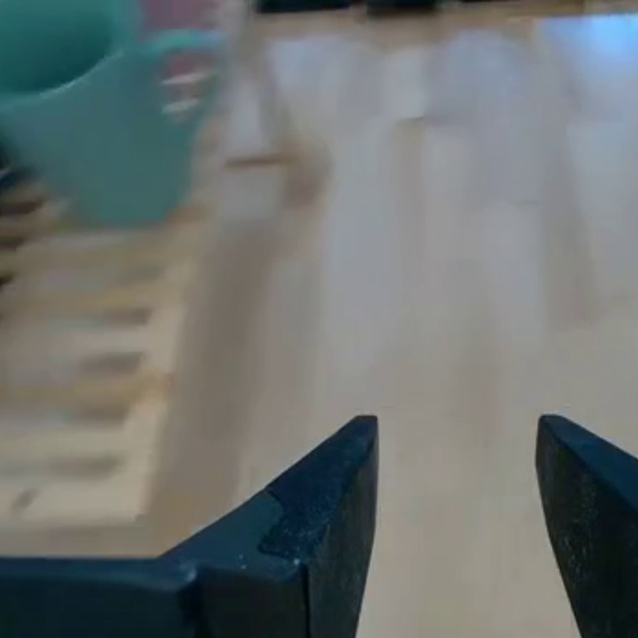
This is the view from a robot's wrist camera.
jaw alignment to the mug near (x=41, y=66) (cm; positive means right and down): (-19.8, -8.3)
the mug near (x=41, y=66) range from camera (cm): 30.3
